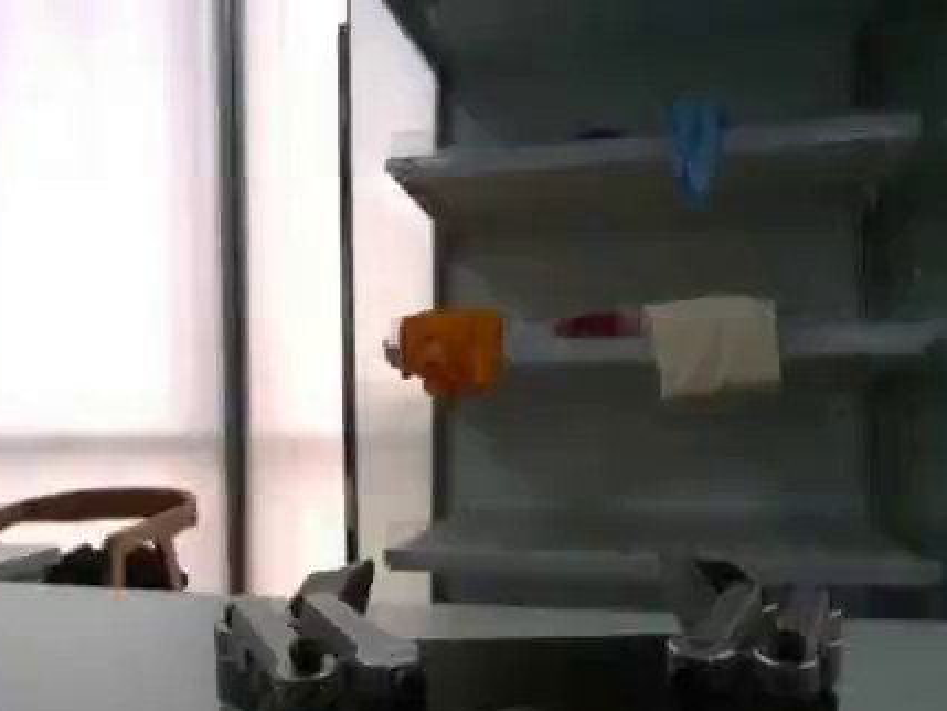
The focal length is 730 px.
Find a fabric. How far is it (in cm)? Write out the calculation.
Pixel: (714, 338)
Edge pixels: (653, 352), (778, 338)
Size in pixels = sqrt((778 - 653)**2 + (352 - 338)**2) = 126 px
Physical size ~ 19.6 cm
Distance = focal length * physical size / size in pixels = 730 * 19.6 / 126 = 113.6 cm
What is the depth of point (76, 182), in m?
2.185
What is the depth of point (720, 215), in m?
1.543
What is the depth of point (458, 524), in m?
1.494
